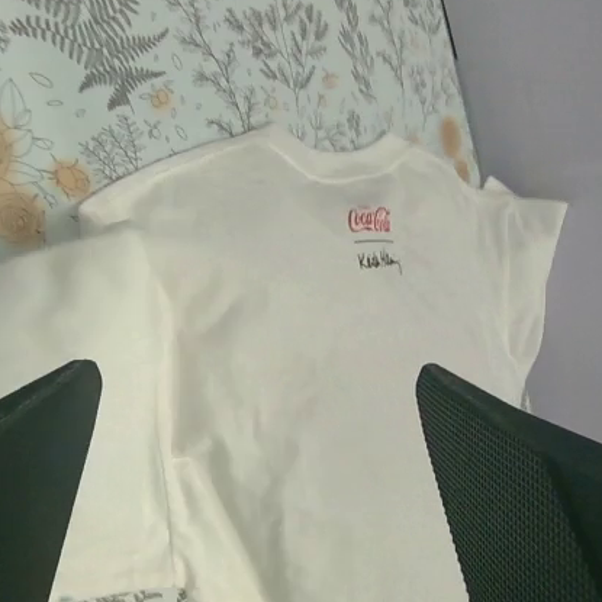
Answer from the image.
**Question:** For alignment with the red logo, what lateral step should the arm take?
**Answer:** From here, 87 mm to the right.

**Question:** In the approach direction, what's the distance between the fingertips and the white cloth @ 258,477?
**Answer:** Looks like 88 mm.

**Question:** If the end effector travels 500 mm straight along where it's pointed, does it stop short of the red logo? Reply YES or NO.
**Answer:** NO

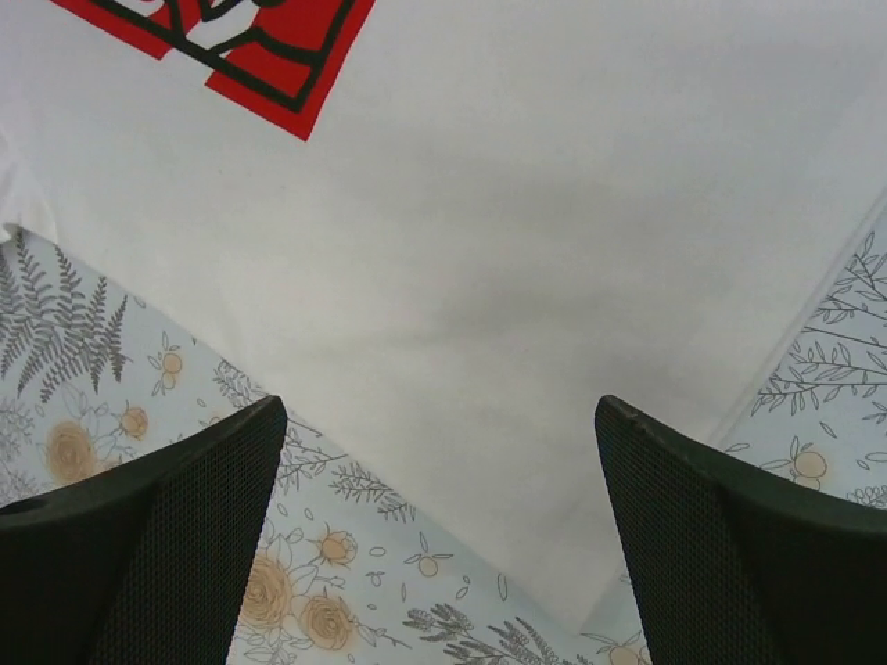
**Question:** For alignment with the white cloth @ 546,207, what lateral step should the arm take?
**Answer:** From here, 43 mm to the right.

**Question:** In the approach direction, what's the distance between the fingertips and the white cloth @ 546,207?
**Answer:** Looks like 105 mm.

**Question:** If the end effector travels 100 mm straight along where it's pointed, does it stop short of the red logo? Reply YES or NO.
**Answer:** YES

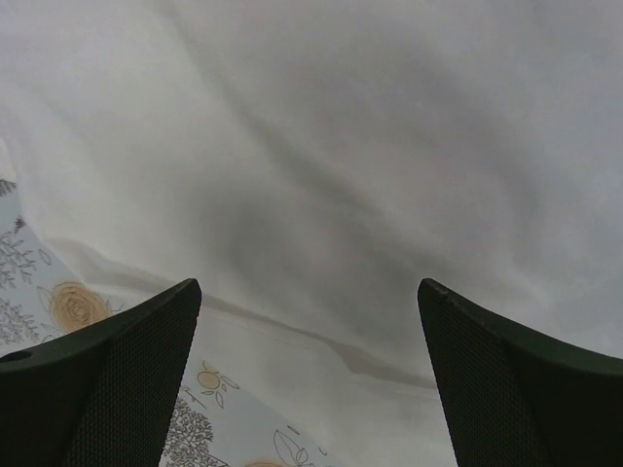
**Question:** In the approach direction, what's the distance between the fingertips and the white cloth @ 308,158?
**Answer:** Looks like 43 mm.

